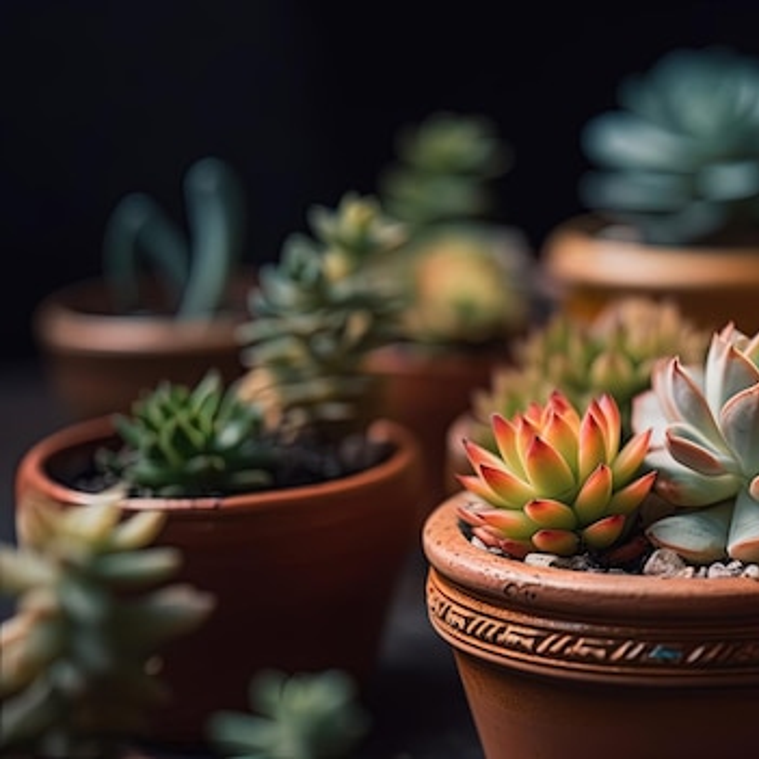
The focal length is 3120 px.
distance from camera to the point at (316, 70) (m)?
1.301
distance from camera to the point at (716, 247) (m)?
0.978
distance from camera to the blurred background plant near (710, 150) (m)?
0.980
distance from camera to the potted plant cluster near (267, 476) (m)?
0.791
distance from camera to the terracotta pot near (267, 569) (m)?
0.778
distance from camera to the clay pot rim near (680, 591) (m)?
0.677
